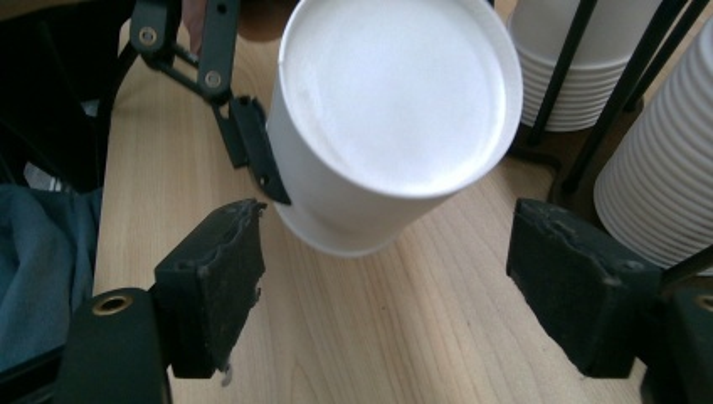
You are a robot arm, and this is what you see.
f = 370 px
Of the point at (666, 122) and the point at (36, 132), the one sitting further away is the point at (36, 132).
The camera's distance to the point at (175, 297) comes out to 2.6 inches.
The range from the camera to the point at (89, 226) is 10.8 inches.
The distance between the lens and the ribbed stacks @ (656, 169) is 5.9 inches.
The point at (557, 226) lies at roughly 3.2 inches from the camera.
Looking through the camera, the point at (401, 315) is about 7.9 inches away.
